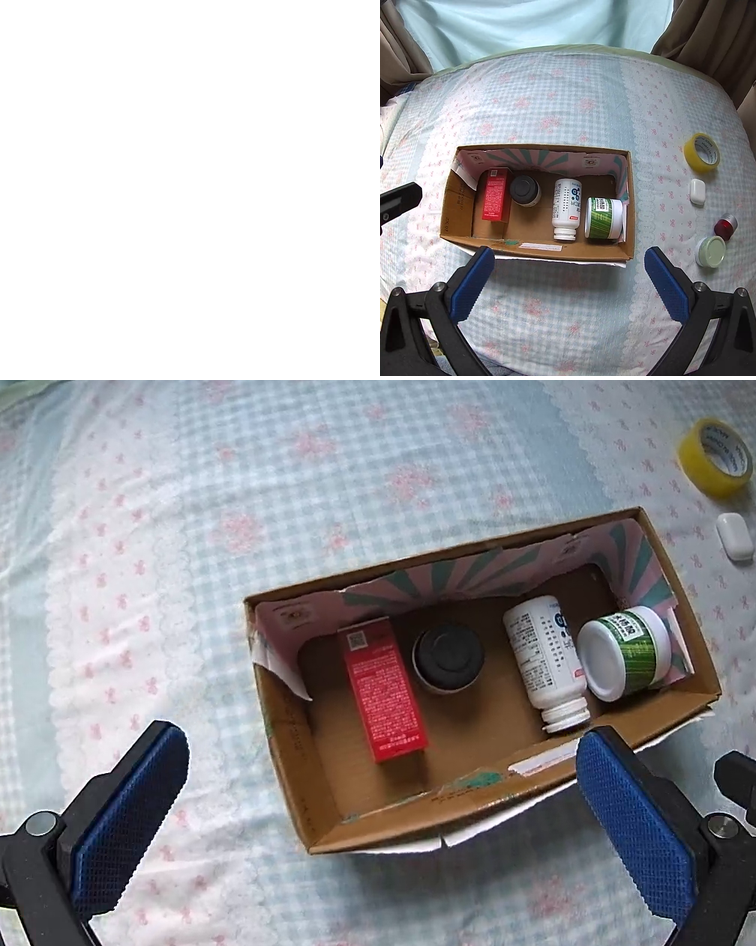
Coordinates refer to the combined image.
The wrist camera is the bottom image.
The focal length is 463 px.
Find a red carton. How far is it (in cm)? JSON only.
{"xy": [386, 694], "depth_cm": 33.4}
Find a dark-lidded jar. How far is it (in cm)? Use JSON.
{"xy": [447, 657], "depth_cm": 33.9}
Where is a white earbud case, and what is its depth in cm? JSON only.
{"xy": [735, 538], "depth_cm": 40.9}
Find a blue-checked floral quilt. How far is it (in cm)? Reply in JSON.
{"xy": [309, 437], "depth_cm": 46.1}
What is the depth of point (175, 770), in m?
0.103
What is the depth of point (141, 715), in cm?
36.4
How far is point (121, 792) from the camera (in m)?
0.079
